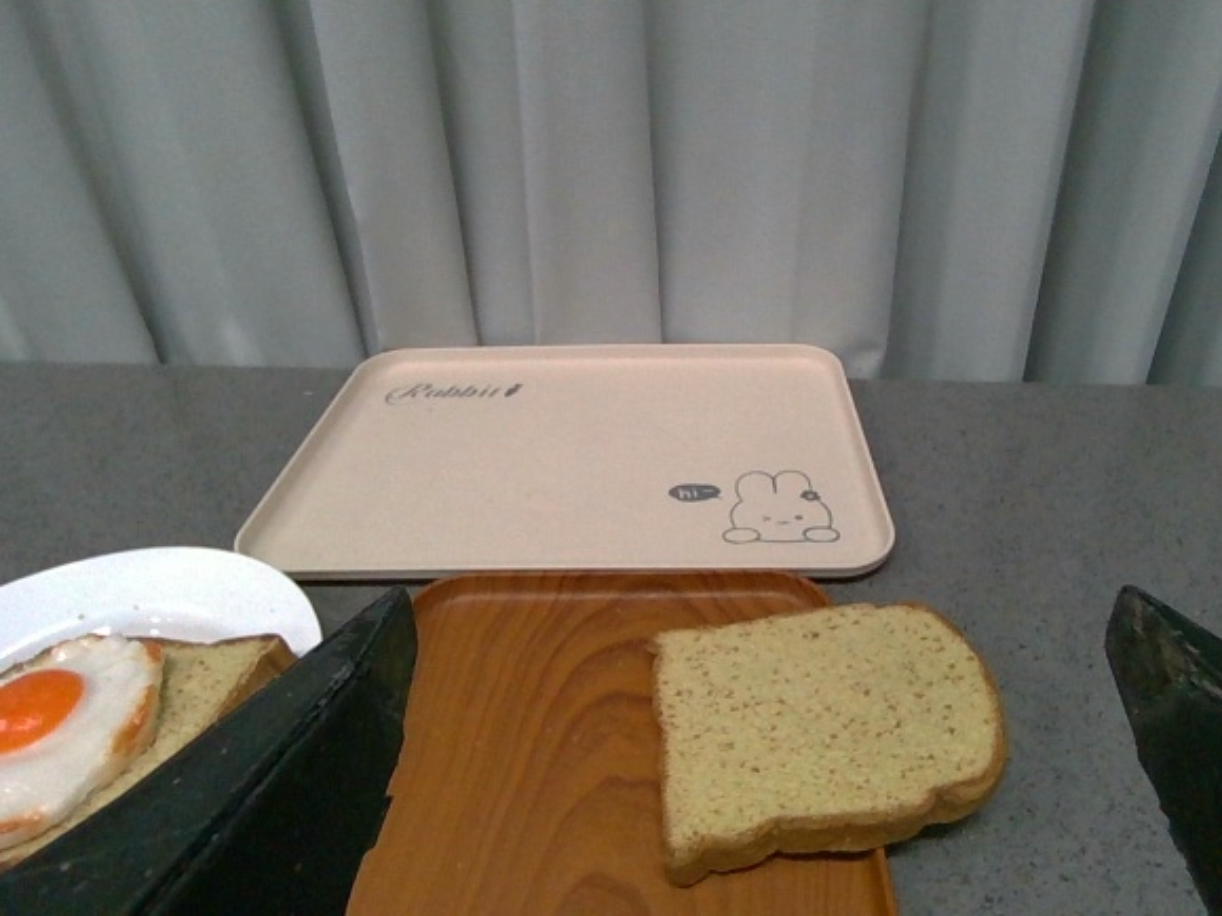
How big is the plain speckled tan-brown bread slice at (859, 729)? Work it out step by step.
Real span ≈ 14.0 cm
Edge pixels: (663, 760), (1000, 707)
Span in the image = √((1000 - 663)² + (760 - 707)²) = 341 px
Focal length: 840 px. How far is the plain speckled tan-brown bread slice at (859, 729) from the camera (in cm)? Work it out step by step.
Depth = focal length · real span / span in the image = 840 · 14.0 / 341 = 34.5 cm
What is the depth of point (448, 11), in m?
0.554
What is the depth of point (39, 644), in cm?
41.8
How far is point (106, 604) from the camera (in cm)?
43.4
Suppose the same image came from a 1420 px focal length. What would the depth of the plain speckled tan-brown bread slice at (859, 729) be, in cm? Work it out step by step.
Depth = focal length · real span / span in the image = 1420 · 14.0 / 341 = 58.3 cm
